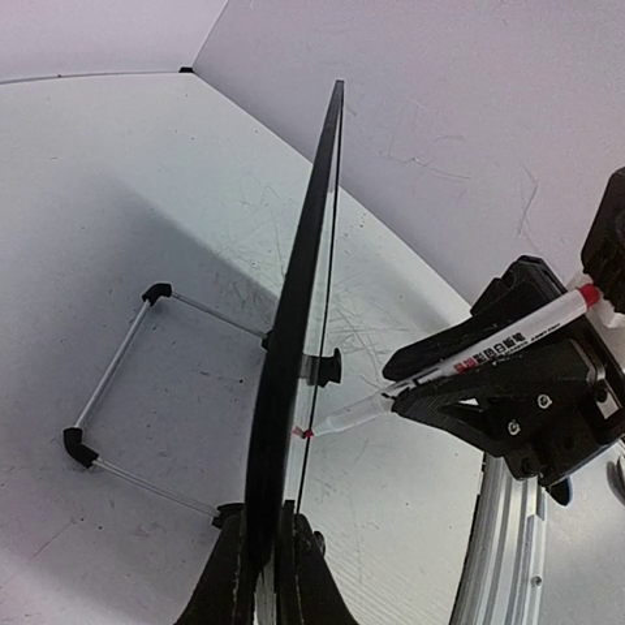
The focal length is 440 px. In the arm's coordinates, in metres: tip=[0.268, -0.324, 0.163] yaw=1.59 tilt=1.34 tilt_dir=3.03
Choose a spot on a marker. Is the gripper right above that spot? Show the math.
Marker: at (569, 306)
Spot straight below the gripper: (119, 606)
Offset right in the image ≈ 0.103 m
Offset up in the image ≈ 0.077 m
Image right, in the arm's axes = (cos(yaw), sin(yaw)) = (cos(1.59), sin(1.59)) = (-0.019, 1.000)
Image up, in the arm's axes = (-sin(yaw), cos(yaw)) = (-1.000, -0.019)
Move = offset right × image right + offset up × image up = 0.103 × (-0.019, 1.000) + 0.077 × (-1.000, -0.019) = (-0.079, 0.102) m
Target = tip + move = (0.268, -0.324) + (-0.079, 0.102) = (0.189, -0.222) m
Distance to move = √((-0.079)² + 0.102²) = 0.129 m
Lined up (within 0.02 m)? 0.129 ≥ 0.02, so no
